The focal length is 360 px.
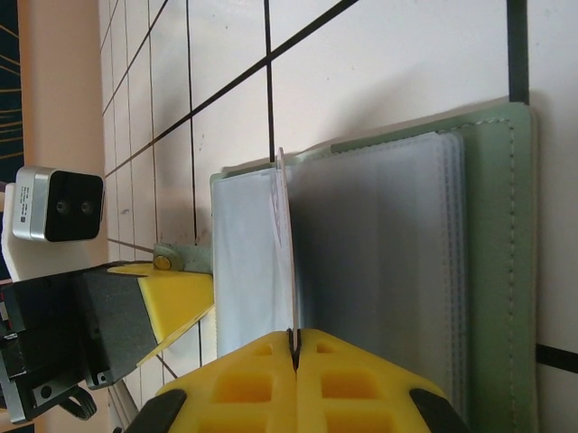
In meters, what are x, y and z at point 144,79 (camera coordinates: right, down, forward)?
(-0.139, -0.136, 0.342)

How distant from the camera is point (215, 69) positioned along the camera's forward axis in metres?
0.204

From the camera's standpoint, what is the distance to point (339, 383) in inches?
2.76

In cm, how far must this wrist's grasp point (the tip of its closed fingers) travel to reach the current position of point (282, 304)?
4.0

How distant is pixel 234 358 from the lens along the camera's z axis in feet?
0.244

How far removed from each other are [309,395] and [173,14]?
0.286 meters

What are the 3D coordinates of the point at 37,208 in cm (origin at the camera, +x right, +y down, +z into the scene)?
(-13.9, -0.6, 19.5)

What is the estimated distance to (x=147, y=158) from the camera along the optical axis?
1.117ft

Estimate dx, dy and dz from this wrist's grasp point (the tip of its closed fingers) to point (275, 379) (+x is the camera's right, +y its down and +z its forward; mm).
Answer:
(-4, -5, -26)

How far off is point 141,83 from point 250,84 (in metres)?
0.233

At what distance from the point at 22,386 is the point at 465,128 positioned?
8.54 inches

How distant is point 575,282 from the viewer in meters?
0.069

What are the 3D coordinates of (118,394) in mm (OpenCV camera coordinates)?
(-262, 269, 545)

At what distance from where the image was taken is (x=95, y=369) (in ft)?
0.639

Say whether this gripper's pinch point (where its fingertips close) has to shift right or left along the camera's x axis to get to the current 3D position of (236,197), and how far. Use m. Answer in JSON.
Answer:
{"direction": "left", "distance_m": 0.026}

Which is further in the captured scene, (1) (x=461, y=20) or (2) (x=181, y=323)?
(2) (x=181, y=323)

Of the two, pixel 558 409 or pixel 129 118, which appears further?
pixel 129 118

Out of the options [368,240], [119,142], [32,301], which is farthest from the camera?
[119,142]

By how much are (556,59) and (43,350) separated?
22.9 cm

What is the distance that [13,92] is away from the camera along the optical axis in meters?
0.566

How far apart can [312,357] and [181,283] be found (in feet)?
0.432

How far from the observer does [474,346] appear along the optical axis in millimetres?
84

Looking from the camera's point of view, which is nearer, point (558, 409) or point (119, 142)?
point (558, 409)

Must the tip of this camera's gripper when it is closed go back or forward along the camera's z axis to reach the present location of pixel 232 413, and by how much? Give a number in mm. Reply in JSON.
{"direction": "back", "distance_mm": 36}

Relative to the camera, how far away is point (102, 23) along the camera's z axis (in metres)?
0.540

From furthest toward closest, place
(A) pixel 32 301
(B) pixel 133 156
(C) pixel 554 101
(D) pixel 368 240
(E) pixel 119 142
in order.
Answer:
1. (E) pixel 119 142
2. (B) pixel 133 156
3. (A) pixel 32 301
4. (D) pixel 368 240
5. (C) pixel 554 101

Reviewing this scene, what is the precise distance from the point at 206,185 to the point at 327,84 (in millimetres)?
118
